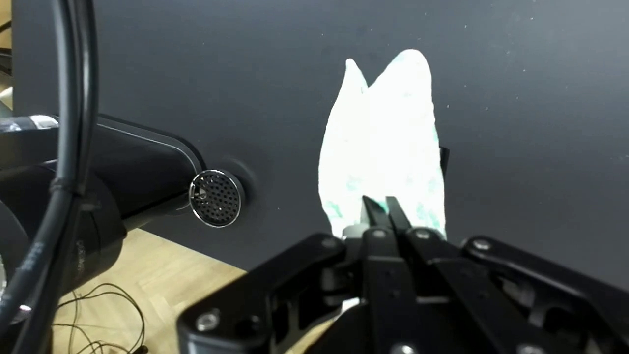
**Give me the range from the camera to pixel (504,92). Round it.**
0.44 m

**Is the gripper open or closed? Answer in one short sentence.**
The gripper looks closed, with its fingertips close together.

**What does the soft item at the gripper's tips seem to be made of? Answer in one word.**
Fabric

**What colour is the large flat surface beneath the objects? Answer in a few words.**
Dark grey or black

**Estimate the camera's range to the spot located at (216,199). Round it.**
0.55 m

